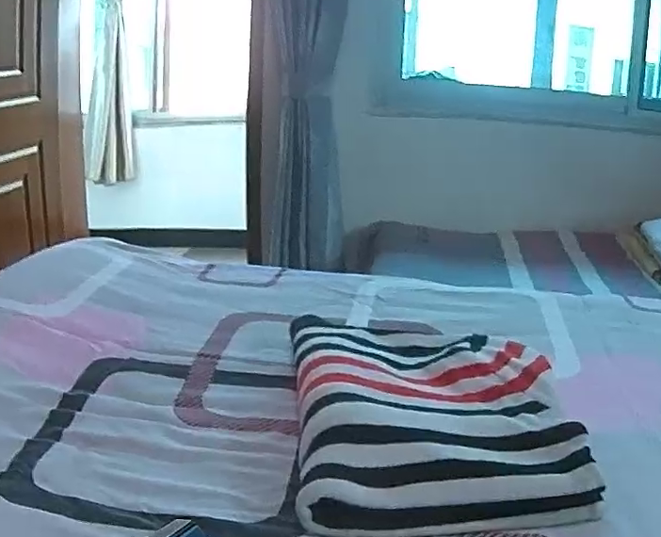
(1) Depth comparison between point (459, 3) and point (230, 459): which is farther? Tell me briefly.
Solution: My answer is point (459, 3).
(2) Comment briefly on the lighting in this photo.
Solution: Bright daylight, with the windows overexposed
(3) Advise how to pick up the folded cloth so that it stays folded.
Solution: Support it from underneath, keeping it flat
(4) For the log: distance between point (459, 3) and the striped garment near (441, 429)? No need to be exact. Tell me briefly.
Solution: Around 2.1 m, point to point.
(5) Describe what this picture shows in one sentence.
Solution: A folded striped cloth lies on a bed with a patterned cover, in a room with a wooden door, curtains and bright windows.
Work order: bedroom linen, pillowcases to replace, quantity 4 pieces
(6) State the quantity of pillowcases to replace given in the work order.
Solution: 4 pieces
